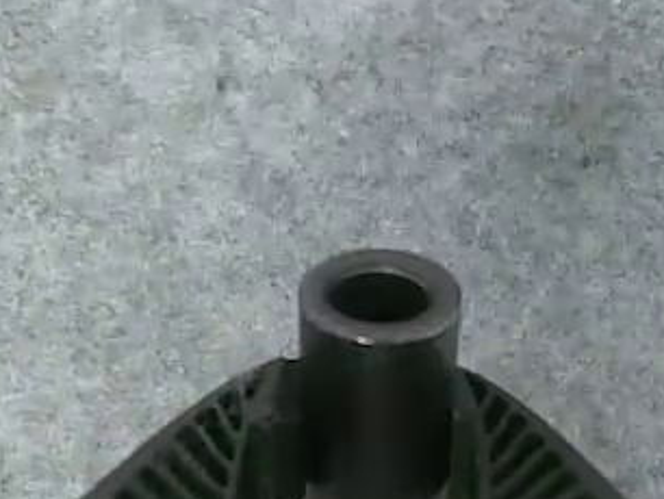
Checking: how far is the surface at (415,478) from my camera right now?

12.6 cm

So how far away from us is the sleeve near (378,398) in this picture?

11.7 cm

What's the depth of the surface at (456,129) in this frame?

28.1 cm

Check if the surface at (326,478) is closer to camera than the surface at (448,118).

yes

